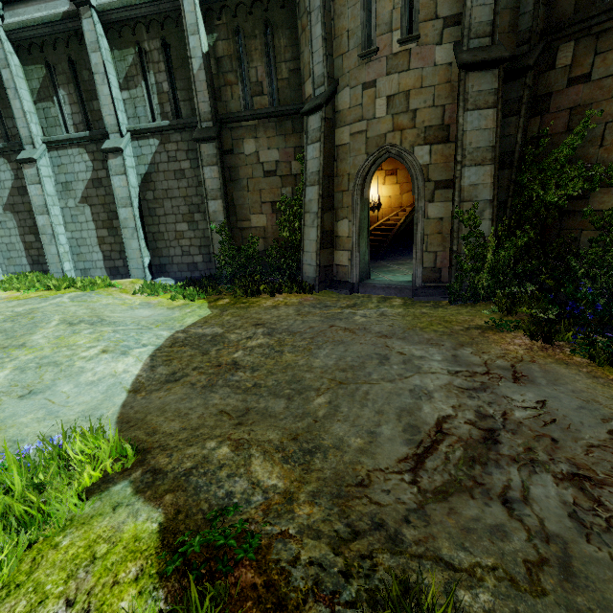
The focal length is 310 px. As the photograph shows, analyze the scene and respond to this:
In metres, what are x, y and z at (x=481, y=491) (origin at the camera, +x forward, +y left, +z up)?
(2.70, -1.54, -1.63)

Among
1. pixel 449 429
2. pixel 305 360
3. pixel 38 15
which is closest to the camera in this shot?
pixel 449 429

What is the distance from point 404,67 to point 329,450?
29.0 feet

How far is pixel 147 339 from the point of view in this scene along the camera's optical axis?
6.09 meters

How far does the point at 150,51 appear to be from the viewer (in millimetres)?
10625

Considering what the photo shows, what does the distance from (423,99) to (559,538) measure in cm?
869

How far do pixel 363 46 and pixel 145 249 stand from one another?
1001 centimetres

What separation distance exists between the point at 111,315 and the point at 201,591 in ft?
25.3

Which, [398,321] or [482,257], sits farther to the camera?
[482,257]

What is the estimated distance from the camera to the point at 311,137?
9117 mm

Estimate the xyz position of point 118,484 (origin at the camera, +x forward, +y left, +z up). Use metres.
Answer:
(2.72, 1.67, -1.58)

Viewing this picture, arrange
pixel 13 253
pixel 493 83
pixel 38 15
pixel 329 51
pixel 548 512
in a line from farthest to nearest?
pixel 13 253
pixel 38 15
pixel 329 51
pixel 493 83
pixel 548 512

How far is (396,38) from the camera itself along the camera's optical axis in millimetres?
7457

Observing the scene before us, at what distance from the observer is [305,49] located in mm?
9594

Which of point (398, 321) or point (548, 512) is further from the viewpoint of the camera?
point (398, 321)

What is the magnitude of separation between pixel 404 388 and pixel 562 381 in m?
2.11

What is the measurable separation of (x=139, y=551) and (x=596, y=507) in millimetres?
3493

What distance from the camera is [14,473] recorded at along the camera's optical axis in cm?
249

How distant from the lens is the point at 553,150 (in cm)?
699

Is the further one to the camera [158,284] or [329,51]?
[158,284]

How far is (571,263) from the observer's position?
6.83m

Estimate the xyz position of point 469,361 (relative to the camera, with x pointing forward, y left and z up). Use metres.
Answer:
(4.84, -2.58, -0.87)

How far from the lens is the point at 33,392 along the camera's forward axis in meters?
4.45
